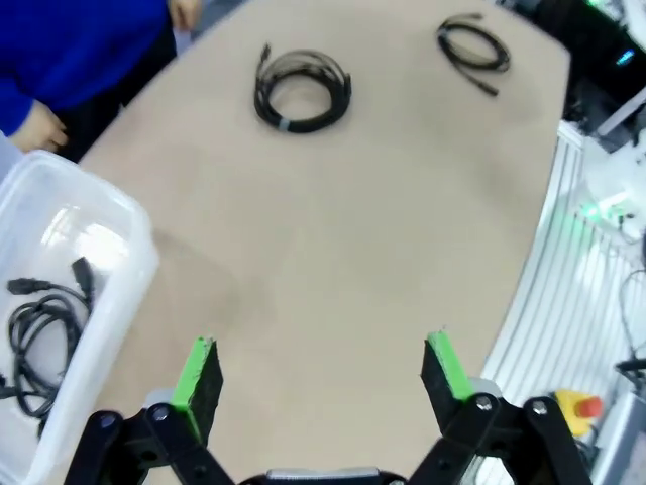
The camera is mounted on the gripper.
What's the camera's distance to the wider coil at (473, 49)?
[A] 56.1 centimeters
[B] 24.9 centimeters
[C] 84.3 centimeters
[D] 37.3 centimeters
[A]
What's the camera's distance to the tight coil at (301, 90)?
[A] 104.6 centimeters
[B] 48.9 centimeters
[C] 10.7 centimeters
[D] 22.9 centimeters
[B]
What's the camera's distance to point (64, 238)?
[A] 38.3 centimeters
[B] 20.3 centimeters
[A]
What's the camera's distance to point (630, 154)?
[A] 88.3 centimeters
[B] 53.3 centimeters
[B]
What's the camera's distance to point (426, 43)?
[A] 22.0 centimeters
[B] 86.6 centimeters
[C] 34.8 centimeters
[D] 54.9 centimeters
[D]
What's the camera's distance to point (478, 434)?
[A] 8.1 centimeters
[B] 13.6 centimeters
[A]
